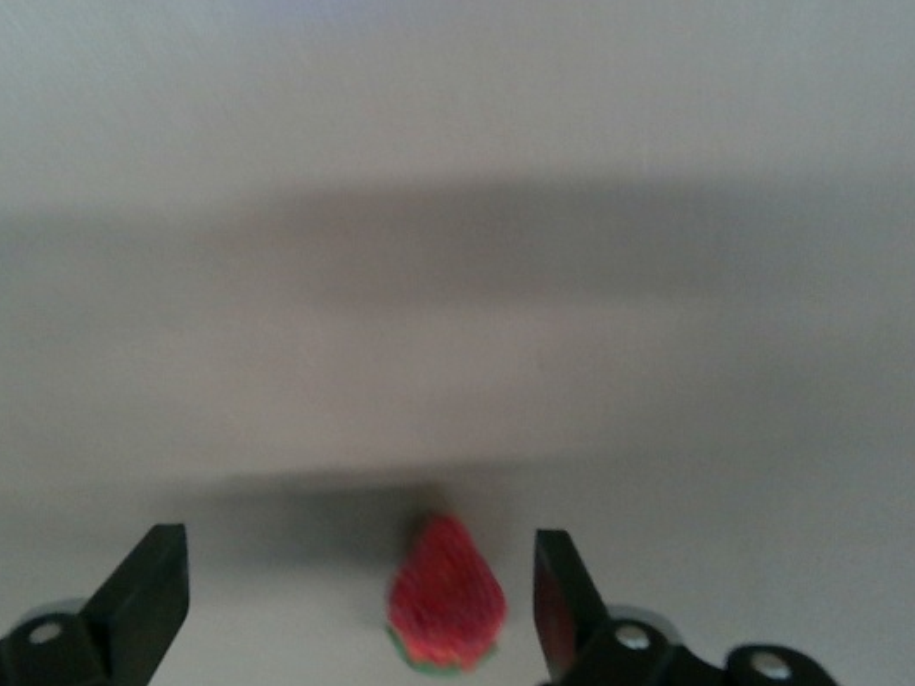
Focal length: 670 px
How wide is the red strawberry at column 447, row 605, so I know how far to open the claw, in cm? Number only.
2.9

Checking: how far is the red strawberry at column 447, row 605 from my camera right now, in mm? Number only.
168

